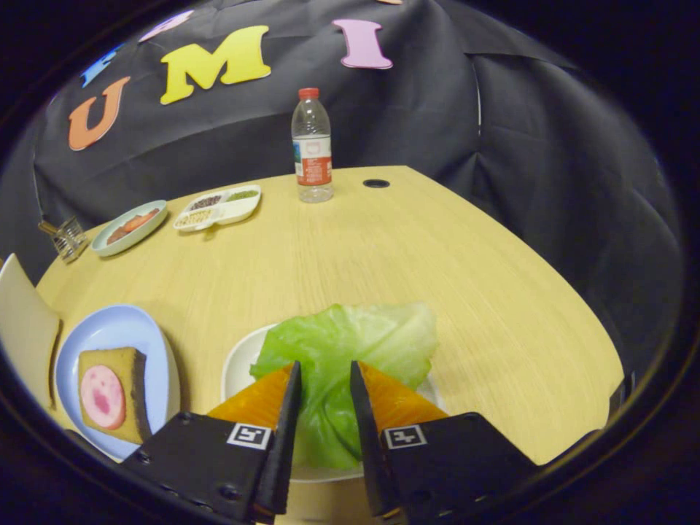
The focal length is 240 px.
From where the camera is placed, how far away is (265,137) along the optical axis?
0.56m

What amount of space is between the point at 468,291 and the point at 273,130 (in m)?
0.68

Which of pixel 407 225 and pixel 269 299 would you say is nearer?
pixel 269 299

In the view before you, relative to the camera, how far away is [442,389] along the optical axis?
0.14 metres

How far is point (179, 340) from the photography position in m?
0.17

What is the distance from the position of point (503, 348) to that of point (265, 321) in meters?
0.22

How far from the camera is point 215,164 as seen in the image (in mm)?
566

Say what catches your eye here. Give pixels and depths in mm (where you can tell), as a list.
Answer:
- divided white dish (219, 208): 371 mm
- water bottle (311, 146)
- blue plate (103, 335)
- white tray (238, 364): 150 mm
- wooden table (373, 248): 295 mm
- brown bread slice (136, 379)

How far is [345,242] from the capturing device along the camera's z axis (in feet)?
1.00

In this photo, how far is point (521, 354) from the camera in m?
0.16

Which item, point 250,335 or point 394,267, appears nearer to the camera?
point 250,335

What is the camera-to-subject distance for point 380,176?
52.5 cm

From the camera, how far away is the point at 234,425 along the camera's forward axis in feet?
0.19

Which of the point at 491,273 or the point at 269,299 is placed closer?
the point at 269,299

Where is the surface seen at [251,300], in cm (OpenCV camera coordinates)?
(-9.8, 4.3, 21.8)

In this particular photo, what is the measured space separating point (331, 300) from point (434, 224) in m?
0.23

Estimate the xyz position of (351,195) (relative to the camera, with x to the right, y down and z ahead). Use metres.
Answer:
(0.003, -0.146, 0.431)

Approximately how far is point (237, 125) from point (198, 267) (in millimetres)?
549
